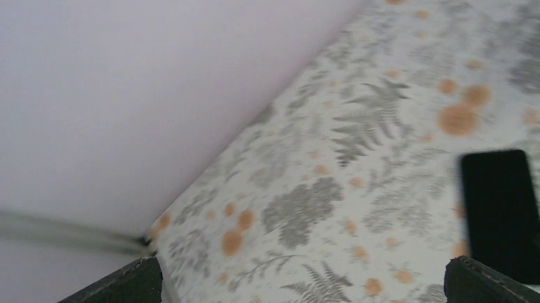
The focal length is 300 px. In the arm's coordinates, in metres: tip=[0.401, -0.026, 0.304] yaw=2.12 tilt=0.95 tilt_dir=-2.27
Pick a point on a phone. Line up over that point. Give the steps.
Phone: pixel (506, 236)
Where the gripper would land: (409, 299)
Offset right in the picture ≈ 0.108 m
Offset up in the picture ≈ 0.058 m
Picture right, in the arm's axes = (cos(yaw), sin(yaw)) = (cos(2.12), sin(2.12)) = (-0.522, 0.853)
Picture up, in the arm's axes = (-sin(yaw), cos(yaw)) = (-0.853, -0.522)
Move = offset right × picture right + offset up × picture up = 0.108 × (-0.522, 0.853) + 0.058 × (-0.853, -0.522) = (-0.106, 0.062) m
Target = tip + move = (0.401, -0.026) + (-0.106, 0.062) = (0.295, 0.036) m
Length of the move = √((-0.106)² + 0.062²) = 0.123 m
Lined up before moving (within 0.02 m)? 0.123 ≥ 0.02, so no
